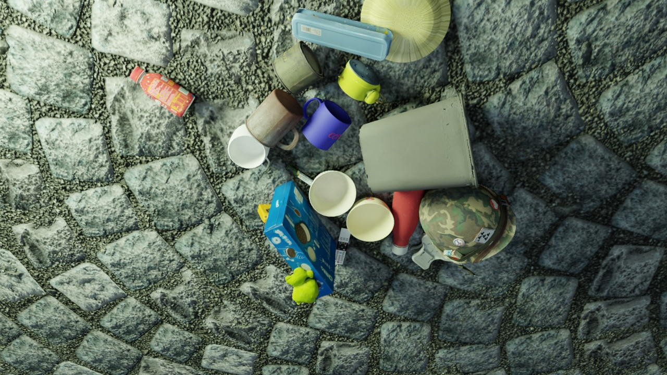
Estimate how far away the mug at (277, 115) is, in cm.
108.1
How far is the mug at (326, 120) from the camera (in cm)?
109.0
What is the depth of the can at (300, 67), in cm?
101.6
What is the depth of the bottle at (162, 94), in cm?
107.3
